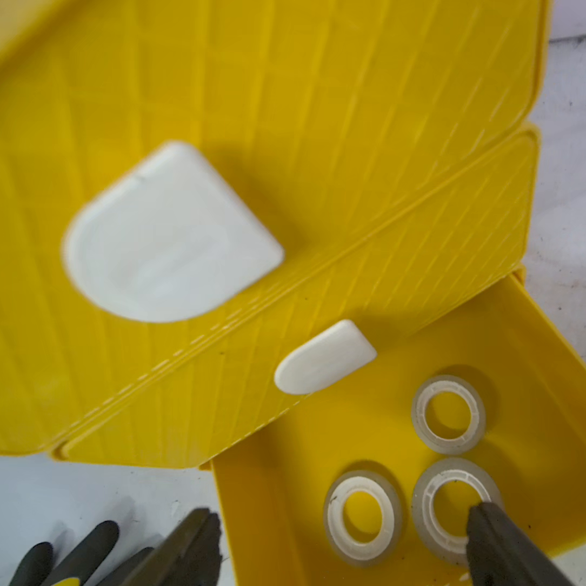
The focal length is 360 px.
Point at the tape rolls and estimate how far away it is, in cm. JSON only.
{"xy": [449, 444], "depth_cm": 20.7}
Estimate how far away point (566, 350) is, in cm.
15.8
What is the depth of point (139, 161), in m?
0.065
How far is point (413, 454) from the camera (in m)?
0.220
